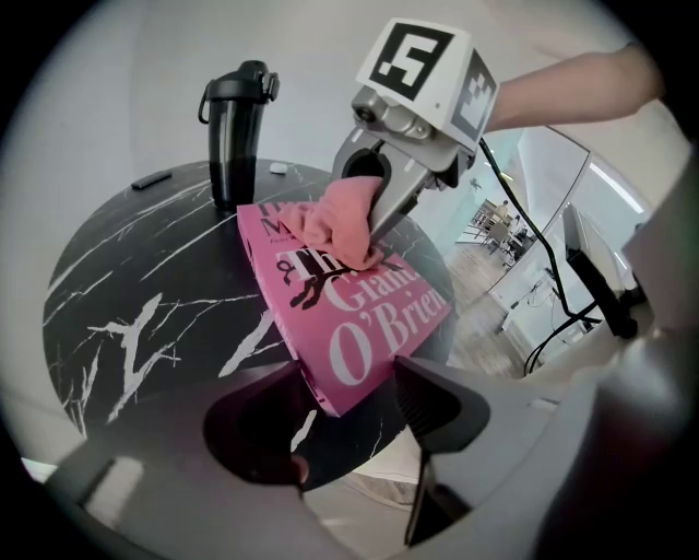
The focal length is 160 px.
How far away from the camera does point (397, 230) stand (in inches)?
13.14

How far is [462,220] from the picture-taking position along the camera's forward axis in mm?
1649

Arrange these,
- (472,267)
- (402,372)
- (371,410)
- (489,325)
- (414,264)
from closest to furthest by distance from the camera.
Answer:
(402,372) < (371,410) < (414,264) < (489,325) < (472,267)

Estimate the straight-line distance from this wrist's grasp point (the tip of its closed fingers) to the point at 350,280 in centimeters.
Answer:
6.7

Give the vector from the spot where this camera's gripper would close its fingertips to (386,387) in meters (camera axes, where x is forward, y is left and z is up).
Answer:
(0.009, -0.022, -0.035)

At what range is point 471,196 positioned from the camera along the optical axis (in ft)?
4.588

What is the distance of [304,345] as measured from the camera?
0.323ft

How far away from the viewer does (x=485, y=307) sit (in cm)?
146.1

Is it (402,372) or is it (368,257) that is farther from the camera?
(368,257)

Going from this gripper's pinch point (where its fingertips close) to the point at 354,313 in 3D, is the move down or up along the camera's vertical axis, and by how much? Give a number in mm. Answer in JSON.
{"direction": "up", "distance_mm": 27}

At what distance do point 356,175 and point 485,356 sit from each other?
155.9 centimetres

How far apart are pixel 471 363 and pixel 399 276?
1.261m

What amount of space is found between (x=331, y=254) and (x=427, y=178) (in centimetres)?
10.9

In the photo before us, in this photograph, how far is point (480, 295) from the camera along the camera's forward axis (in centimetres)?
158.0

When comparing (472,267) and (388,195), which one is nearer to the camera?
(388,195)

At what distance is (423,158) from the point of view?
0.338ft

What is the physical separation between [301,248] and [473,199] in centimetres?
209.7

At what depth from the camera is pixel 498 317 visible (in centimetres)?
142.5

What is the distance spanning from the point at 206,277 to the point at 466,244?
3.487 metres

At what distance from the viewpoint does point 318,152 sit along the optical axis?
681 millimetres

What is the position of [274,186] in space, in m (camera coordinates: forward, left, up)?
(0.334, 0.173, 0.217)

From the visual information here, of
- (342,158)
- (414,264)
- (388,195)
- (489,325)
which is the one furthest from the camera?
(489,325)

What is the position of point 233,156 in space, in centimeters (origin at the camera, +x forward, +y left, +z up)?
(17.0, 16.3, 17.2)

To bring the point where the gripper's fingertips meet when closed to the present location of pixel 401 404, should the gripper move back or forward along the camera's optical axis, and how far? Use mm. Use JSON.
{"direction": "back", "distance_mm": 32}

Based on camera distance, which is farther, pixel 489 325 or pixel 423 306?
pixel 489 325

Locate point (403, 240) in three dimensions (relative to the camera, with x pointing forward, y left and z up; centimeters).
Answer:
(30.9, -10.6, 7.8)

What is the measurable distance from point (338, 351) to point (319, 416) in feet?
0.157
